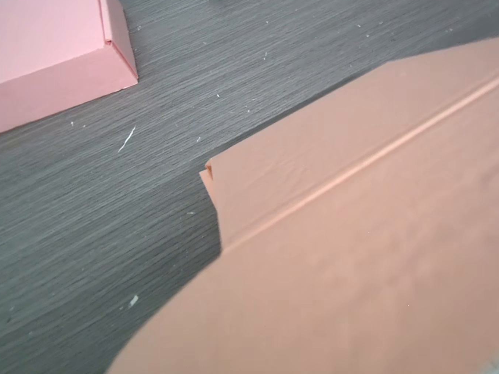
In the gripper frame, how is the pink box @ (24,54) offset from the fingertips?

0.195 m to the left / 0.069 m up / 0.149 m forward.

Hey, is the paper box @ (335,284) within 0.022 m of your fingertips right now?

No.

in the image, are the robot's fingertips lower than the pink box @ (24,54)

Yes.

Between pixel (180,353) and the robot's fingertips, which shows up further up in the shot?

The robot's fingertips.

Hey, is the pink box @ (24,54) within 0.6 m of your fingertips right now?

Yes.

